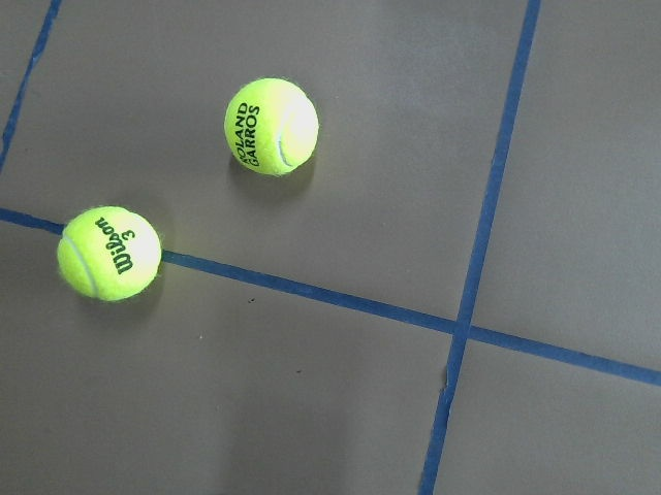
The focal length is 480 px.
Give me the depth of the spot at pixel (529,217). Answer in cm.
36.1 centimeters from the camera.
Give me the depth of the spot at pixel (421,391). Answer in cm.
35.0 centimeters from the camera.
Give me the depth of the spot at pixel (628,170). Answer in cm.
36.0 centimeters from the camera.
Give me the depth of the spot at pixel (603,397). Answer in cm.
34.0 centimeters from the camera.
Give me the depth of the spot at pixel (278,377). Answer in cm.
35.9 centimeters from the camera.
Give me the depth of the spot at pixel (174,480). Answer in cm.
35.5 centimeters from the camera.
